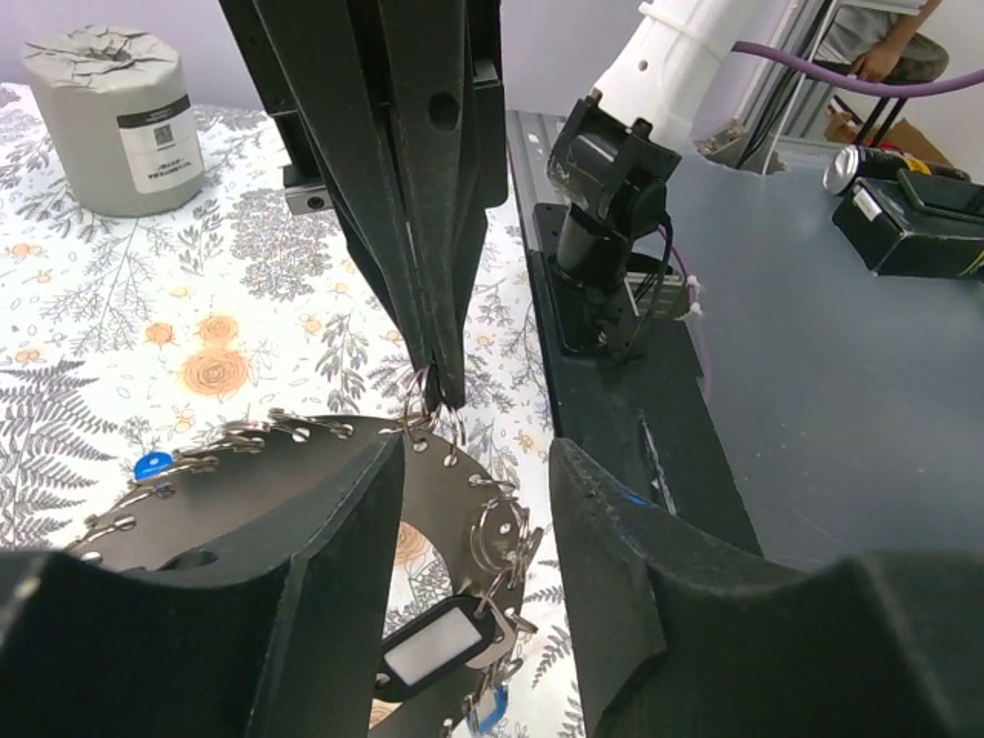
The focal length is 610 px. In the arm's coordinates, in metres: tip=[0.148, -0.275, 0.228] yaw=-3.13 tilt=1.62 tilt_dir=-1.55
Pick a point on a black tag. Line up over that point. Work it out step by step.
Black tag: at (455, 621)
Where the gripper would land: (457, 527)
Offset right in the picture ≈ 0.004 m
Offset up in the picture ≈ -0.017 m
Picture right, in the arm's axes = (cos(yaw), sin(yaw)) = (cos(-3.13), sin(-3.13)) = (-1.000, -0.012)
Picture up, in the arm's axes = (-sin(yaw), cos(yaw)) = (0.012, -1.000)
Move = offset right × picture right + offset up × picture up = 0.004 × (-1.000, -0.012) + (-0.017) × (0.012, -1.000) = (-0.004, 0.017) m
New position = tip + move = (0.148, -0.275) + (-0.004, 0.017) = (0.144, -0.258) m
Distance to move = √((-0.004)² + 0.017²) = 0.017 m
Lined up before the move (within 0.02 m)? 0.017 < 0.02, so yes
